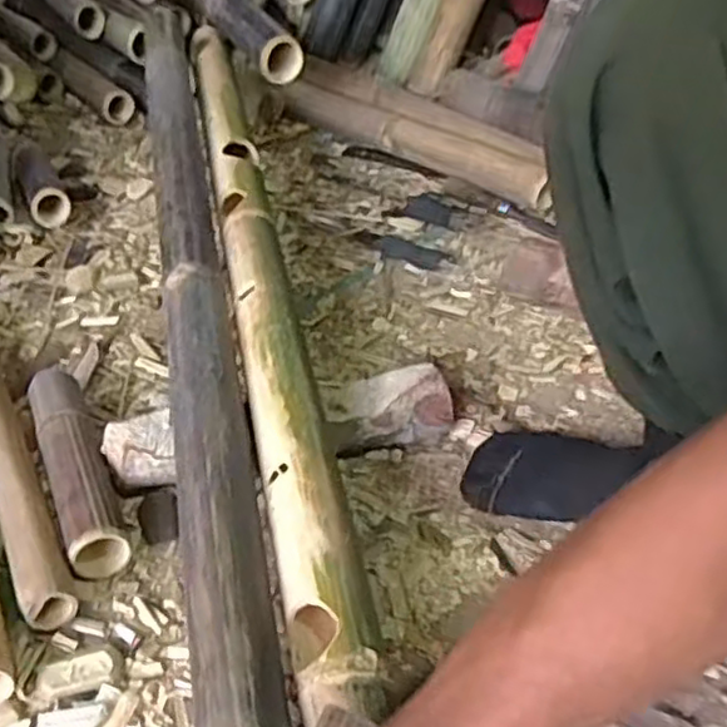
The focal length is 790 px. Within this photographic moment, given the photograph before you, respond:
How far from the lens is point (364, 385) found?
32.06 inches

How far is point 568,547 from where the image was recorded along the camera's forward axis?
343 mm

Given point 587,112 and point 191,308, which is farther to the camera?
point 191,308

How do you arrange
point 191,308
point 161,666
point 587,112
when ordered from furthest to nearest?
point 191,308 > point 161,666 > point 587,112

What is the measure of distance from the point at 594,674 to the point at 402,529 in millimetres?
414

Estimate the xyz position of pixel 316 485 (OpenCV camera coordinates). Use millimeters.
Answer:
(-39, 97, 613)

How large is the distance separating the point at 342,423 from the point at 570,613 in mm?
450

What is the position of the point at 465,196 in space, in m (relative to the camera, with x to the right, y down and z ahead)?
(0.126, -0.218, 1.188)

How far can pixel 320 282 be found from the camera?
41.42 inches

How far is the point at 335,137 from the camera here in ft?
4.474

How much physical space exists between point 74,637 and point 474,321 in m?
0.584

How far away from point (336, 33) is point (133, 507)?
108.9 centimetres

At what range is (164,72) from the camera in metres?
1.114

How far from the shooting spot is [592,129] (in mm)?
425

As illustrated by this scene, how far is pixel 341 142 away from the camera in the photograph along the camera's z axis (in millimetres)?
1353

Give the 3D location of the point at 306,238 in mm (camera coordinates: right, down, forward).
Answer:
(-88, -162, 1131)

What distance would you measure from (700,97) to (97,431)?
2.017ft

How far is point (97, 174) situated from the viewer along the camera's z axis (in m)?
1.279

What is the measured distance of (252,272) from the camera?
0.830 meters

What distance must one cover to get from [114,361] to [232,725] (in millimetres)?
547

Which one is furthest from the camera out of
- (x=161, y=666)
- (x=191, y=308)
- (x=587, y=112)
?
(x=191, y=308)

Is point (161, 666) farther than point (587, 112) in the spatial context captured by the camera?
Yes
